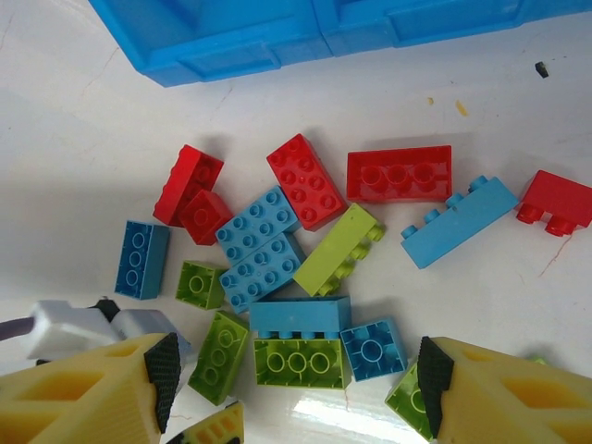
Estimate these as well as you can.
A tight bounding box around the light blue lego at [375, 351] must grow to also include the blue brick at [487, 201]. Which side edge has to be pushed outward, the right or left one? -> Right
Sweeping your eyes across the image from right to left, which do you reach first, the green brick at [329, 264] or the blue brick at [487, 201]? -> The blue brick
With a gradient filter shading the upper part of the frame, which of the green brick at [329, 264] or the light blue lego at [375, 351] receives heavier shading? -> The green brick
